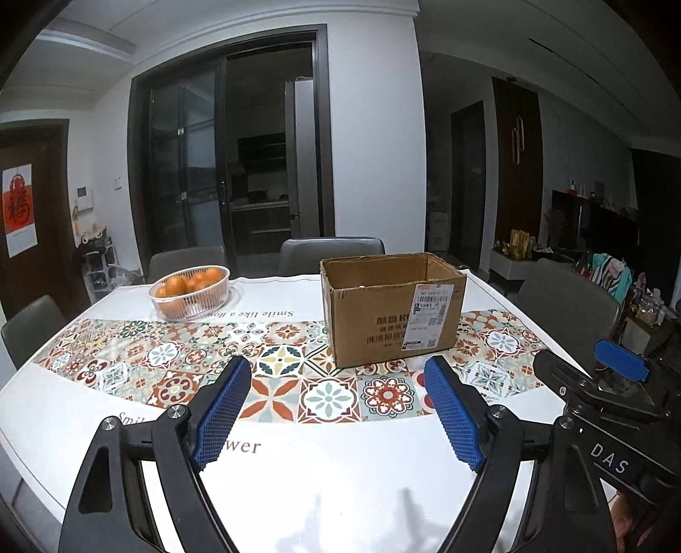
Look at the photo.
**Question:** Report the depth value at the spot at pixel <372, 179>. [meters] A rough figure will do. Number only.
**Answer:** 1.5

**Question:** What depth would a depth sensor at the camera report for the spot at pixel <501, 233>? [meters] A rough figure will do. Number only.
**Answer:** 2.3

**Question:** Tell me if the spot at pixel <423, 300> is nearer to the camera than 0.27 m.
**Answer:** no

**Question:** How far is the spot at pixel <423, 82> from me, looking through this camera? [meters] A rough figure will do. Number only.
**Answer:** 2.5

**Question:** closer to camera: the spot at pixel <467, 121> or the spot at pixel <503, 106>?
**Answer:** spot at pixel <503, 106>

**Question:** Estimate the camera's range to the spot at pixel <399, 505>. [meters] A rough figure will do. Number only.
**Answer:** 0.2

